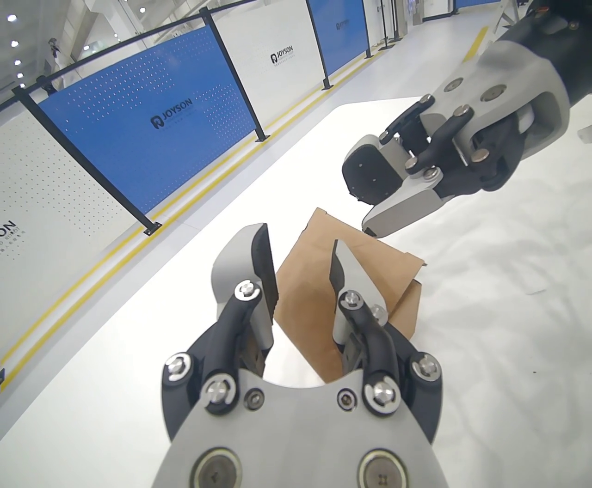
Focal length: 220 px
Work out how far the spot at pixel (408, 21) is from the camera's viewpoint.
Around 3.88m
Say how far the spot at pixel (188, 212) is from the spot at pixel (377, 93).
Around 2.21m
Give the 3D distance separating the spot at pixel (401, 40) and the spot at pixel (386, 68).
Around 1.66m
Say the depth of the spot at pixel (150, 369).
Around 0.24m
